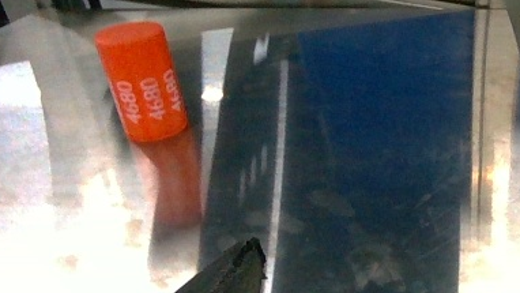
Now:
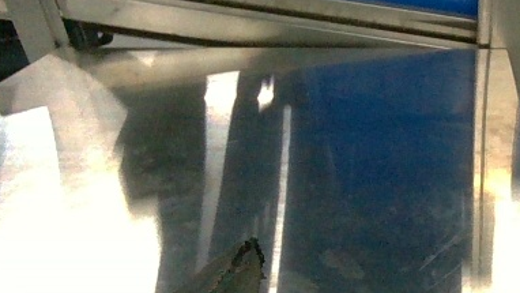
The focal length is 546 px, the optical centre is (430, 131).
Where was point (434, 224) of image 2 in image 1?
[431, 166]
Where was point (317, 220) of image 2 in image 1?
[306, 162]
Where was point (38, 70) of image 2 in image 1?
[19, 28]
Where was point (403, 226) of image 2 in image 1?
[398, 168]
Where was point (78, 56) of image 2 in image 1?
[61, 16]
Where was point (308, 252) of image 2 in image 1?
[295, 192]
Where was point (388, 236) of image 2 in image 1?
[381, 177]
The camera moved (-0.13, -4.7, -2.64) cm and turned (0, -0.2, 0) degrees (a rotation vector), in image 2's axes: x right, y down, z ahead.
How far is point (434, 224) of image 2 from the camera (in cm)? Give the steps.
Same point in image 1: (431, 166)
Lens distortion: small
Without the rotation = (431, 166) rotated by (0, 0.2, 0) degrees = (433, 166)
Disparity in y = 166 - 224 = -58 px
Pixels from centre = 166 - 131 = 35 px
Depth = (focal length * move down - pixels from centre * move ahead) / disparity = (546 * (-4.7) - 35 * (-2.64)) / (-58) = (-2566.2 - (-92.4)) / (-58) = -2473.8 / (-58) = 42.7 cm
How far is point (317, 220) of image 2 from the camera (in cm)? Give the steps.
Same point in image 1: (306, 162)
Lens distortion: small
Without the rotation = (306, 162) rotated by (0, 0.2, 0) degrees = (308, 162)
Disparity in y = 162 - 220 = -58 px
Pixels from centre = 162 - 131 = 31 px
Depth = (focal length * move down - pixels from centre * move ahead) / disparity = (546 * (-4.7) - 31 * (-2.64)) / (-58) = (-2566.2 - (-81.84)) / (-58) = -2484.36 / (-58) = 42.8 cm
